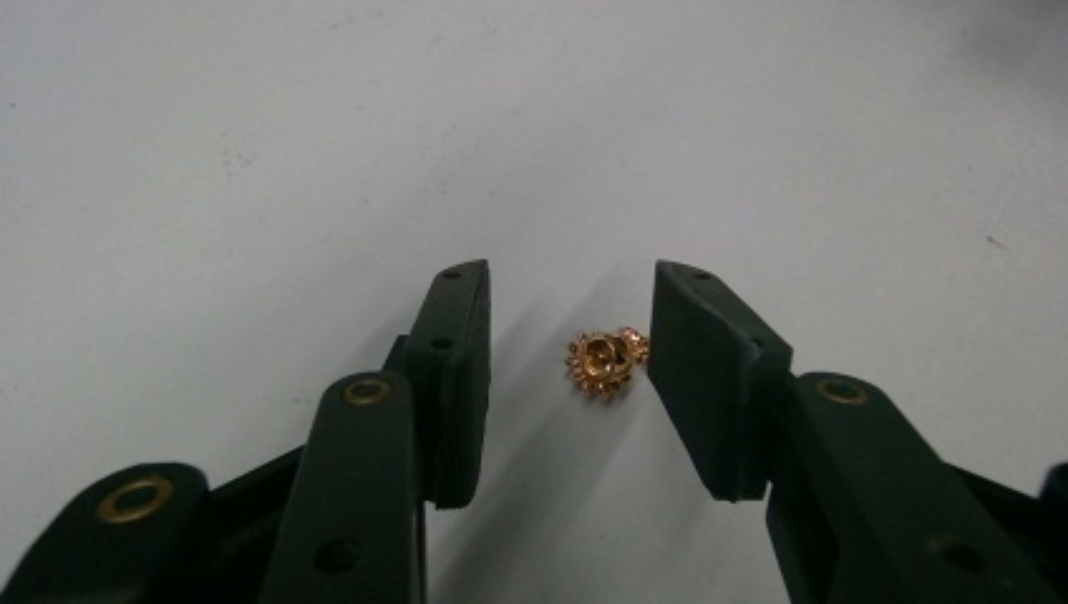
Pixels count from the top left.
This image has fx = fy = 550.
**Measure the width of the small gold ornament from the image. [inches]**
0.7 in

